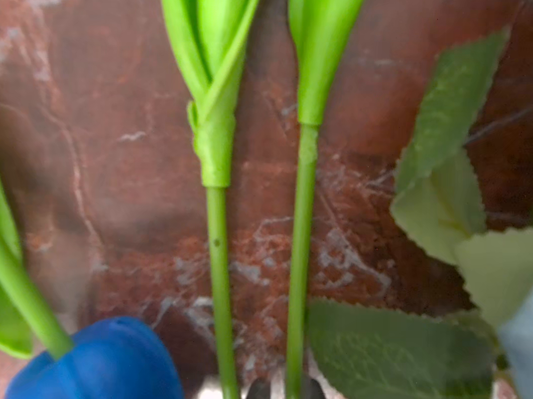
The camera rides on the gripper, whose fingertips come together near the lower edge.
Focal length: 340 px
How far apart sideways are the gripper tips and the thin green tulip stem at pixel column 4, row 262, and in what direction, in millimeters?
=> left: 63
